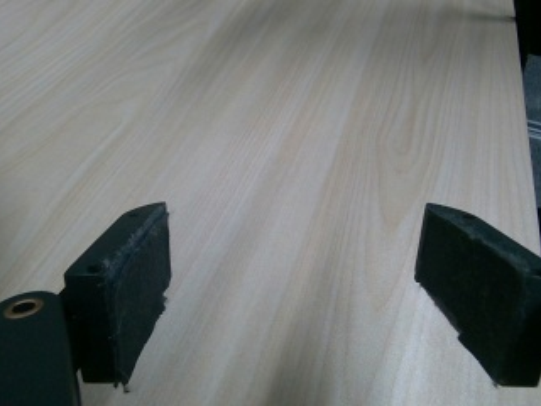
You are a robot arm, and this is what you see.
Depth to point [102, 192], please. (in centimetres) It's 18.3 centimetres away.
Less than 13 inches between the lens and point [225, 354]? yep
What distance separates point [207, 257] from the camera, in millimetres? It's about 164 millimetres away.
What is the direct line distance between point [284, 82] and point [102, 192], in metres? Just about 0.136 metres.
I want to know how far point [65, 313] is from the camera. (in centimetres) The camera is 6.5 centimetres from point [65, 313].
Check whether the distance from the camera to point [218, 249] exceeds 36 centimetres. nope
